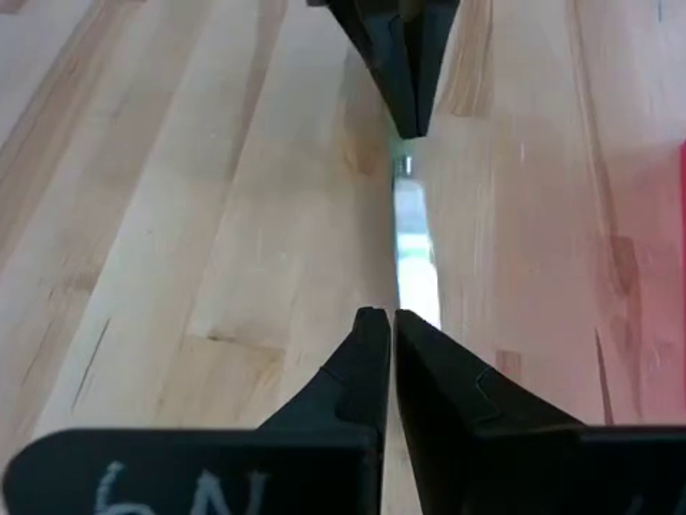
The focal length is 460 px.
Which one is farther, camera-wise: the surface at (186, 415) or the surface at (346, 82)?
The more distant is the surface at (346, 82).
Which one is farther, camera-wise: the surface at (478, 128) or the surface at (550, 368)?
The more distant is the surface at (478, 128).
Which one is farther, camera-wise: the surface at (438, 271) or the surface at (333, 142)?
The more distant is the surface at (333, 142).
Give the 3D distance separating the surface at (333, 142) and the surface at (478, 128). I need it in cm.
They're about 7.9 cm apart.
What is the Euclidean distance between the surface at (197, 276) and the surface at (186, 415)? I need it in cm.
They're about 6.0 cm apart.
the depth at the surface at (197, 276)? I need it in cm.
21.0 cm.
